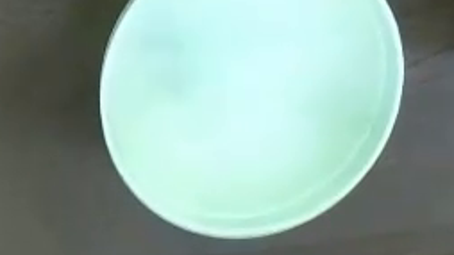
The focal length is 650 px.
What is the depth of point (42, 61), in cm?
25.7
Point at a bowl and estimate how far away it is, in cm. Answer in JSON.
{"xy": [251, 86], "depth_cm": 24.9}
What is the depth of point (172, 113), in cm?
24.4
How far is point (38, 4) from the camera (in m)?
0.247
